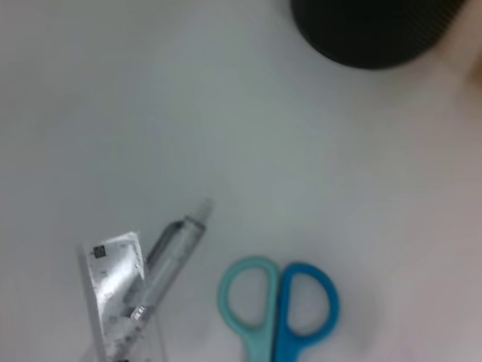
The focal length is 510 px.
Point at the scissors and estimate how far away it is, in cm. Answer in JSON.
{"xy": [272, 336], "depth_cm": 22.4}
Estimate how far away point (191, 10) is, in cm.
26.5
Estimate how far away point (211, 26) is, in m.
0.262
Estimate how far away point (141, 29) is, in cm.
26.6
